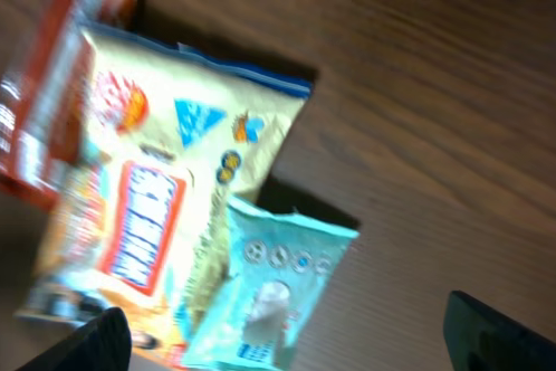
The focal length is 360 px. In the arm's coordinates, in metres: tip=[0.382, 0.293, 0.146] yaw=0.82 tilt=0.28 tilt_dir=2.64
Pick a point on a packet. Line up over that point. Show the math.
Packet: pixel (288, 247)
Where the gripper would land: (292, 222)
Error right in the picture ≈ -0.002 m
Error up in the picture ≈ -0.014 m
Picture right, in the arm's axes = (cos(yaw), sin(yaw)) = (cos(0.82), sin(0.82)) = (0.682, 0.731)
Picture up, in the arm's axes = (-sin(yaw), cos(yaw)) = (-0.731, 0.682)
Move = error right × picture right + error up × picture up = -0.002 × (0.682, 0.731) + (-0.014) × (-0.731, 0.682) = (0.009, -0.011) m
Goal = tip + move = (0.382, 0.293) + (0.009, -0.011) = (0.391, 0.282) m
Length of the move = √(0.009² + (-0.011)²) = 0.014 m
Lined up to begin with (within 0.02 m)? 0.014 < 0.02, so yes
